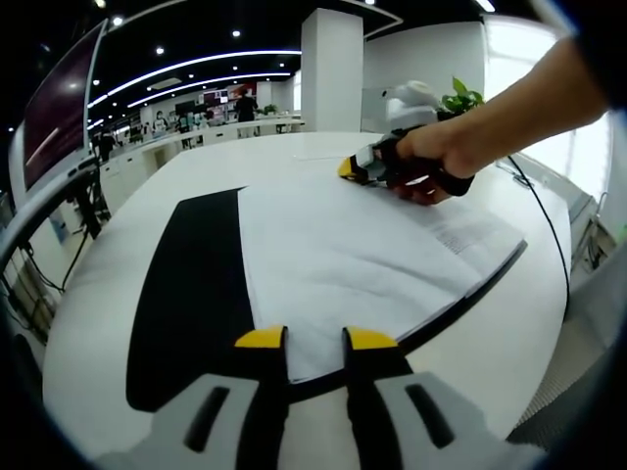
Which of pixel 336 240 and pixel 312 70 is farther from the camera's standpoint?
pixel 312 70

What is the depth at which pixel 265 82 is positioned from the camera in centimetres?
547.0

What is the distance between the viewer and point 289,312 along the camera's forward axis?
13.2 cm

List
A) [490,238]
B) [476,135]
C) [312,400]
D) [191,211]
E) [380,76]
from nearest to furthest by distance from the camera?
[312,400]
[476,135]
[490,238]
[191,211]
[380,76]

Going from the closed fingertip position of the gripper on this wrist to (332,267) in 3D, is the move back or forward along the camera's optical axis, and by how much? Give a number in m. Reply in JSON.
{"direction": "forward", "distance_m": 0.051}

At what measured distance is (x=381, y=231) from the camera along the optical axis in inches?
8.10

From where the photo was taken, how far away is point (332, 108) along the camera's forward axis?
2.482 metres

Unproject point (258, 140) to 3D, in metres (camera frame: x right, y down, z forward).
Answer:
(-0.252, -0.411, 0.811)

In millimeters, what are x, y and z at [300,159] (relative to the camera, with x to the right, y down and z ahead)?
(-39, -187, 486)

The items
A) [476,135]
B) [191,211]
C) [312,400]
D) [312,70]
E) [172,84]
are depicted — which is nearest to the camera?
[312,400]

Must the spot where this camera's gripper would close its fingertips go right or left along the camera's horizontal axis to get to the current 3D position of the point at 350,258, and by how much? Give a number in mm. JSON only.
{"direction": "right", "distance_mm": 26}

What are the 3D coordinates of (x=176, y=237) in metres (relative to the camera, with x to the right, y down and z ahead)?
(-0.169, 0.003, 0.210)

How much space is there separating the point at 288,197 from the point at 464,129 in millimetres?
235

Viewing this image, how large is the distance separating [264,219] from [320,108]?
2768mm

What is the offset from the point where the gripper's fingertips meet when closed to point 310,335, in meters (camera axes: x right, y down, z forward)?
(-0.007, 0.004, 0.002)

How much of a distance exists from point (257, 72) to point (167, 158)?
16.284 feet

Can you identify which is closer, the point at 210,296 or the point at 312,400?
the point at 312,400

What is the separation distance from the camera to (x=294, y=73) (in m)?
5.361

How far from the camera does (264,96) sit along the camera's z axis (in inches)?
225.95

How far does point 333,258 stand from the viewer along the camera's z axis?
177mm

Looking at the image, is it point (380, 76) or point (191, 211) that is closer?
point (191, 211)

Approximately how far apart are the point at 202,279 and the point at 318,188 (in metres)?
0.209

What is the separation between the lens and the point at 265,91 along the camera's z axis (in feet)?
18.590

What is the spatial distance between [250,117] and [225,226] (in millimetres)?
4505

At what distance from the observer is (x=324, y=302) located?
0.139 m

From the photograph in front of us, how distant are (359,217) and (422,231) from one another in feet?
0.243

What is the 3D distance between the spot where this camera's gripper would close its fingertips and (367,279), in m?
0.058
